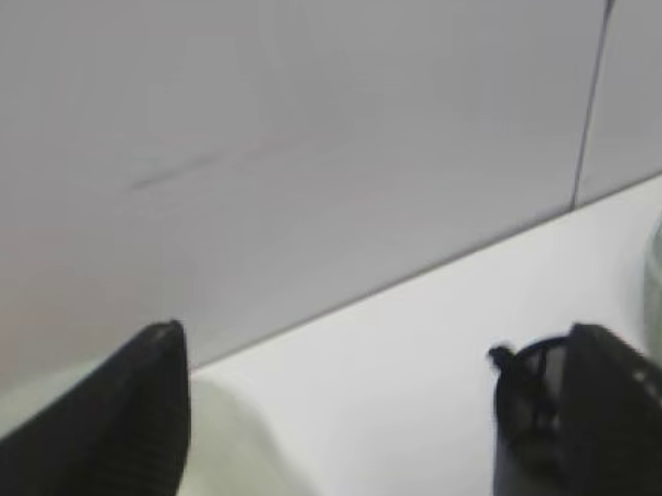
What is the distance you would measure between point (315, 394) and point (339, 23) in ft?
0.739

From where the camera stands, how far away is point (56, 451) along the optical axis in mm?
84

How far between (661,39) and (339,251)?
0.237 meters

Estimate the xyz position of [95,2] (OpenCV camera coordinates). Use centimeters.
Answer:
(-9.3, -9.7, 29.0)

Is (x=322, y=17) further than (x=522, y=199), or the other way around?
(x=522, y=199)

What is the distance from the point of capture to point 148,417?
0.104 meters

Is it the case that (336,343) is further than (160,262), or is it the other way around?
(336,343)

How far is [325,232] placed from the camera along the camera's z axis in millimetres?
425

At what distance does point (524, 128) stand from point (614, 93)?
0.068 meters

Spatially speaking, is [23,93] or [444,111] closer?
[23,93]

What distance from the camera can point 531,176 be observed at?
47.7cm

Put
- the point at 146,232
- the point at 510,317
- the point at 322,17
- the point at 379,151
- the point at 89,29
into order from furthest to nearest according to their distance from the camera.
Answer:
the point at 510,317 → the point at 379,151 → the point at 146,232 → the point at 322,17 → the point at 89,29

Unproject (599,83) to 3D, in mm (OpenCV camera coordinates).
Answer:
(166, -101, 446)

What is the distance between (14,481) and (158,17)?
0.847 feet

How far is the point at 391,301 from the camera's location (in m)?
0.490

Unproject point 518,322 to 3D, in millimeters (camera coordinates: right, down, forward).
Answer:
(118, 47, 470)

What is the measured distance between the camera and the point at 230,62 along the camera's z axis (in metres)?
0.332

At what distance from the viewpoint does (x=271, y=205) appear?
0.395 m

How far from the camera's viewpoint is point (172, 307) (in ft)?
1.369

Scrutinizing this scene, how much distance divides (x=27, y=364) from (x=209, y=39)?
20.2 centimetres

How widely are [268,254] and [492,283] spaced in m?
0.160

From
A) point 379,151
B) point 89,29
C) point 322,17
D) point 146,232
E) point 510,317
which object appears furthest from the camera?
point 510,317

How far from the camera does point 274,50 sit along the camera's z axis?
1.105 ft
